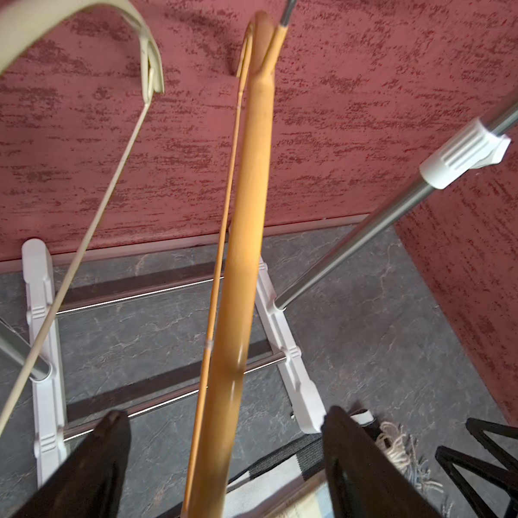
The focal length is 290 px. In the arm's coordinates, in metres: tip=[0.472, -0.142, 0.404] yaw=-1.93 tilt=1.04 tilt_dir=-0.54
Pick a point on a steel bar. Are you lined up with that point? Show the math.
Steel bar: pixel (143, 409)
Going straight down, the gripper lands at: (225, 420)
Offset right in the picture ≈ -0.011 m
Offset up in the picture ≈ 0.039 m
Picture right, in the arm's axes = (cos(yaw), sin(yaw)) = (cos(-1.93), sin(-1.93)) = (-0.352, -0.936)
Picture up, in the arm's axes = (-sin(yaw), cos(yaw)) = (0.936, -0.352)
Move = offset right · picture right + offset up · picture up = -0.011 · (-0.352, -0.936) + 0.039 · (0.936, -0.352) = (0.040, -0.003) m
Goal = tip + move = (0.472, -0.142) + (0.040, -0.003) = (0.512, -0.145) m
Distance to move = √(0.040² + (-0.003)²) = 0.040 m
Lined up (within 0.02 m)? 0.040 ≥ 0.02, so no
